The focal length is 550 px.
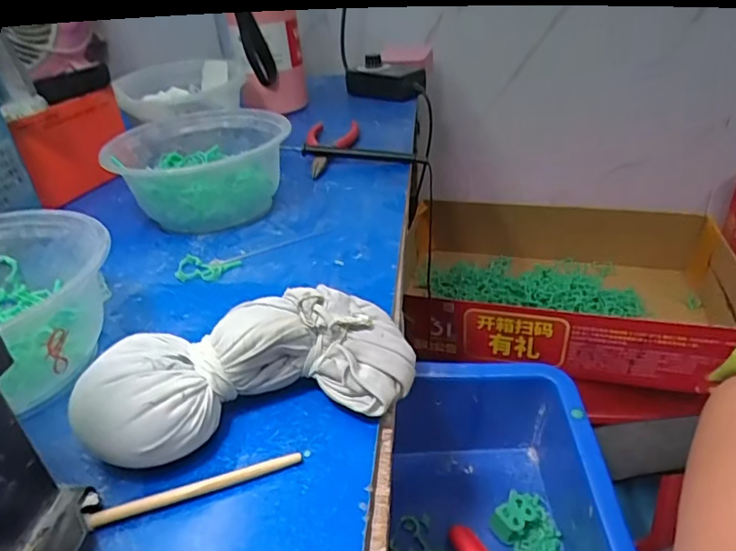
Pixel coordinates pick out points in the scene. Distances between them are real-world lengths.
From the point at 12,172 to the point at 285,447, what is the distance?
0.299 metres

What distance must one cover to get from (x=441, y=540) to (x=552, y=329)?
1.097ft

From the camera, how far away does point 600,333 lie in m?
0.595

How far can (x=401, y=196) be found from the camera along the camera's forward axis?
1.420ft

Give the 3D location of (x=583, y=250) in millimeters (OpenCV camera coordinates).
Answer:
(320, -37, 817)

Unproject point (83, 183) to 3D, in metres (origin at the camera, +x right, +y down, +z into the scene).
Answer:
(-0.239, -0.077, 0.461)

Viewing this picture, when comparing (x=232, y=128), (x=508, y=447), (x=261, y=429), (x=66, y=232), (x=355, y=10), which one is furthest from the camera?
(x=355, y=10)

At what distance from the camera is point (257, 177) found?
0.391m

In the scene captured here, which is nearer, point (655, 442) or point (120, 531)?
point (120, 531)

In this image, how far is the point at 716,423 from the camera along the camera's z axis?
27.9 centimetres

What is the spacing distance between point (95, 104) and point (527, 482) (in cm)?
45.8

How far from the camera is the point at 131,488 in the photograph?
0.721ft

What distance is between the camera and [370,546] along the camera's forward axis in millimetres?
197

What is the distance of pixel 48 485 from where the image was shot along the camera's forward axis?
0.649 feet

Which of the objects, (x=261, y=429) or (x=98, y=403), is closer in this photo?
(x=98, y=403)

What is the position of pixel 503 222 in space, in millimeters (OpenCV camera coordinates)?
(202, -79, 818)

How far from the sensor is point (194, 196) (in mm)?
375

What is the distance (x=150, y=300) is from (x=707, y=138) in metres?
0.849

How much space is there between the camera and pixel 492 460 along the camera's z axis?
1.264 ft

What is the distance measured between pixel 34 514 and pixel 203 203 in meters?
0.231

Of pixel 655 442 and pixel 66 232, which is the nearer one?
pixel 66 232

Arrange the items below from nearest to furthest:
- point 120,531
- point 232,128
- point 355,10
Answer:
point 120,531, point 232,128, point 355,10

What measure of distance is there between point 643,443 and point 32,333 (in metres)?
0.398
